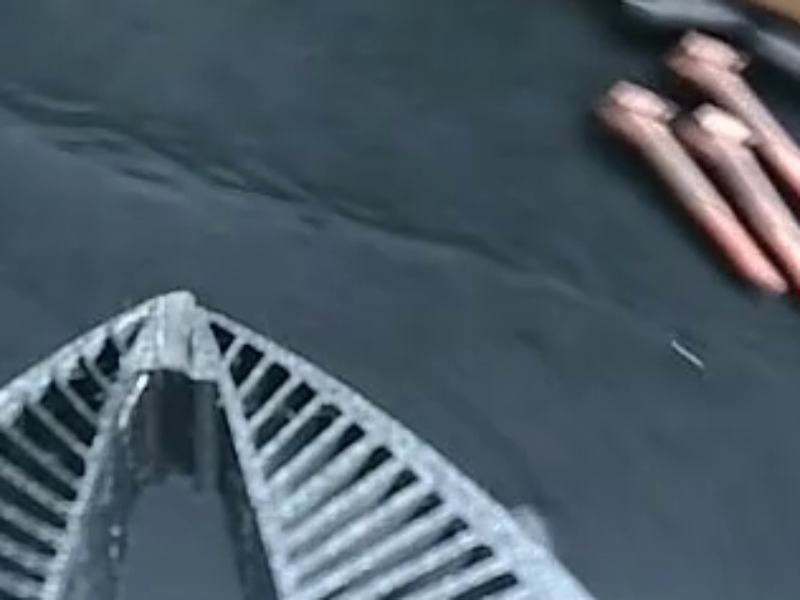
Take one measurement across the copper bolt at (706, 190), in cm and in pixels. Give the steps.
True size ~ 7.4 cm
Opposite edges: (613, 87), (776, 267)
Size in pixels = sqrt((776 - 613)**2 + (267 - 87)**2) = 243 px
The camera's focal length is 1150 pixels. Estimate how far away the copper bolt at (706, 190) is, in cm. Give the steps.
Depth = focal length * true size / size in pixels = 1150 * 7.4 / 243 = 35.0 cm
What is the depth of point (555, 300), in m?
0.33
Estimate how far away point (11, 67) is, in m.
0.32
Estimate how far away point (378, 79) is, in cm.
34.2
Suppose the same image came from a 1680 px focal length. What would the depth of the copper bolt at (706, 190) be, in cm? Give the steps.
Depth = focal length * true size / size in pixels = 1680 * 7.4 / 243 = 51.2 cm
